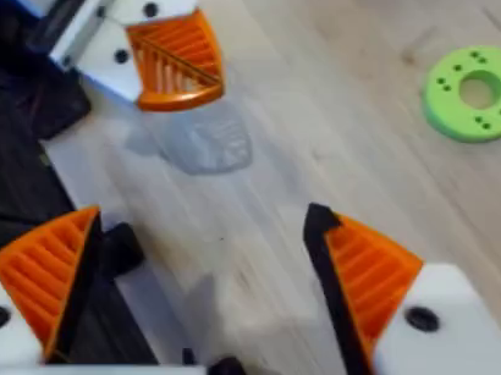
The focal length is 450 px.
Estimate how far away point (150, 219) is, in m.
0.462
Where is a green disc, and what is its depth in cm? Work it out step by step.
Pixel: (483, 64)
Edges: (478, 47), (478, 141)
Span in pixels = 141 − 47 = 94 px
Physical span ≈ 8.9 cm
Distance = focal length × physical span ÷ span in pixels = 450 × 8.9 ÷ 94 = 42.6 cm
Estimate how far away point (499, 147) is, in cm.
41.2
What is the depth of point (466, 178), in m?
0.413
